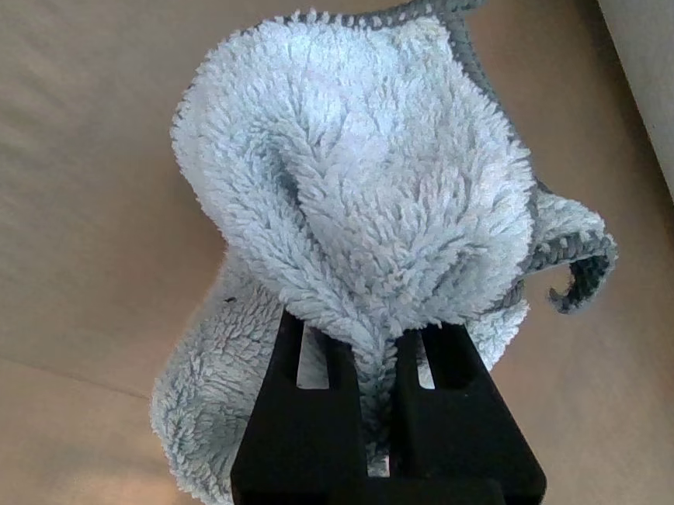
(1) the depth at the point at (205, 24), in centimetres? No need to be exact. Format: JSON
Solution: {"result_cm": 22}
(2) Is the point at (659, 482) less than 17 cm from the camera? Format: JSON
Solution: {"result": false}
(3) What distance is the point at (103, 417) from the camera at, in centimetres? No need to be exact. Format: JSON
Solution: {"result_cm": 21}
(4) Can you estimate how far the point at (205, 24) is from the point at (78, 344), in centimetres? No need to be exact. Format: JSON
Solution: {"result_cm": 15}
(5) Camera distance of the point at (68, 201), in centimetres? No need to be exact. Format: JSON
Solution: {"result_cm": 20}
